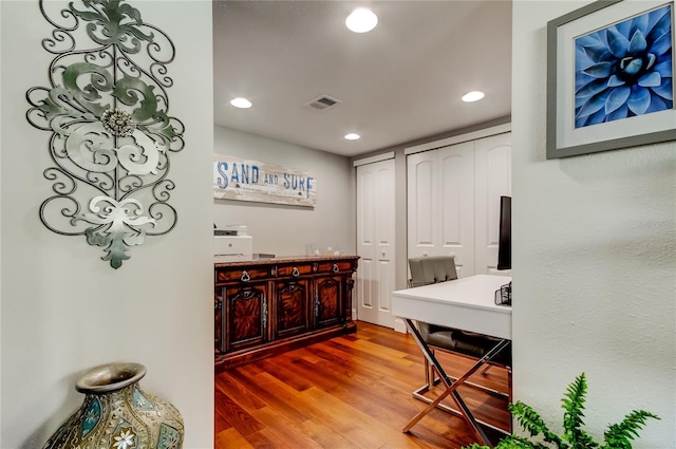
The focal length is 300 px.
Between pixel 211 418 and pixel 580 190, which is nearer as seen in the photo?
pixel 580 190

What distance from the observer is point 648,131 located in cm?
94

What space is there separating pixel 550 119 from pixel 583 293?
0.63 meters

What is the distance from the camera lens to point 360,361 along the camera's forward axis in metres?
2.82

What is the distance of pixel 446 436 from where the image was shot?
68.5 inches

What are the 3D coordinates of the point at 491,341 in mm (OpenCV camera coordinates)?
(895, 683, 1771)

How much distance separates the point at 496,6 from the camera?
1.50 meters

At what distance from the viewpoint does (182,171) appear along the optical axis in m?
1.22

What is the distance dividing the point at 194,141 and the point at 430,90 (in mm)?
1867

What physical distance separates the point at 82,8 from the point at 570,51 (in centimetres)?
168

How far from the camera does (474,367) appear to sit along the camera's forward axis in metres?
1.60

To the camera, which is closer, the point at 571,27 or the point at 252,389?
the point at 571,27

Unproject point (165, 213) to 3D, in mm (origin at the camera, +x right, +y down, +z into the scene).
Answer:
(-666, -41, 1172)

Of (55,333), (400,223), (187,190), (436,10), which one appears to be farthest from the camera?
(400,223)

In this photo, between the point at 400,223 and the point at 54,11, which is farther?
the point at 400,223

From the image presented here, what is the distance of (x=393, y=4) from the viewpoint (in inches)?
58.8

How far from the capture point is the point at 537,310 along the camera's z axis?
1.16 m

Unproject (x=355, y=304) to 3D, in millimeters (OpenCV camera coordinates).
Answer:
(250, 1151, 4355)

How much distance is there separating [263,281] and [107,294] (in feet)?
6.35

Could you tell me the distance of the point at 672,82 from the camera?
2.98ft

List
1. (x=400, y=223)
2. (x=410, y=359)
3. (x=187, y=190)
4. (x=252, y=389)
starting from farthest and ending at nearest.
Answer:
(x=400, y=223)
(x=410, y=359)
(x=252, y=389)
(x=187, y=190)

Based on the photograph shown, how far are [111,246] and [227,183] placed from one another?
7.37ft

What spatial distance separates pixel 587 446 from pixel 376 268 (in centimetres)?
326
